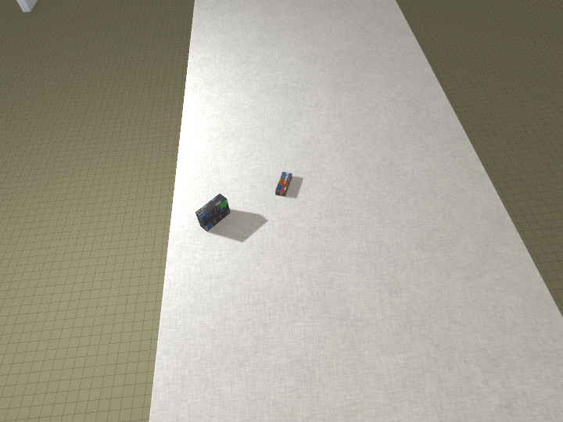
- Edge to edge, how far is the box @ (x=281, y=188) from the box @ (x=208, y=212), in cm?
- ~8.9cm
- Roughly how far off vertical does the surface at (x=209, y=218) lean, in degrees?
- ~0°
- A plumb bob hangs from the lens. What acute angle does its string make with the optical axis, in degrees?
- ~38°
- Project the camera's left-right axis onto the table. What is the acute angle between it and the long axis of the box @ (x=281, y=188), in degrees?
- ~74°
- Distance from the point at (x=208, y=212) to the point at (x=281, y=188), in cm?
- ~14.4cm
